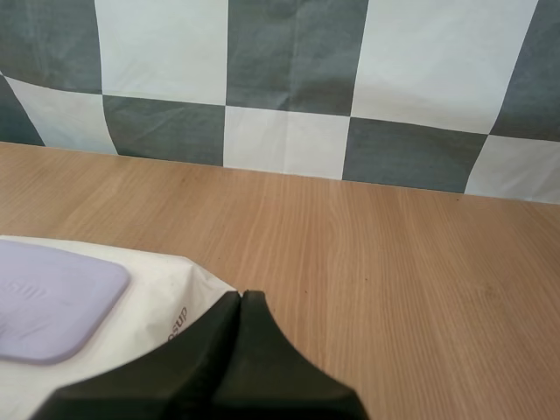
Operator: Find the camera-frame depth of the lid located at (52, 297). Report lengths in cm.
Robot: ~16.6 cm
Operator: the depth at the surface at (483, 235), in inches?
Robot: ~14.0 in
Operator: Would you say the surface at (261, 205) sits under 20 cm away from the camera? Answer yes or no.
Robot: no
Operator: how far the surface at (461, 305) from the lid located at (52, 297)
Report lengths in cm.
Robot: ~28.6 cm
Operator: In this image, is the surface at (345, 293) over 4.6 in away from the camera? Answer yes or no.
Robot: yes
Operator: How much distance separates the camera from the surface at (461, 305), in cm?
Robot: ~27.7 cm
